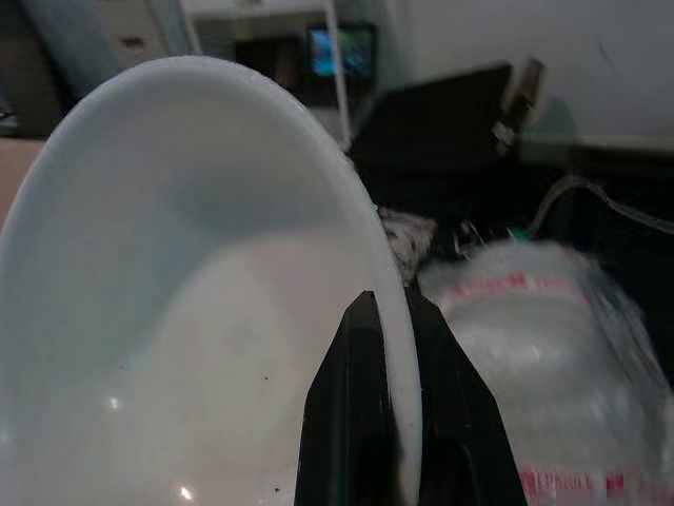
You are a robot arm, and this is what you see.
bowl position in the image: (191, 317)
true distance point (270, 309) to point (262, 306): 0.3 cm
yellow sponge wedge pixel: No yellow sponge wedge in view
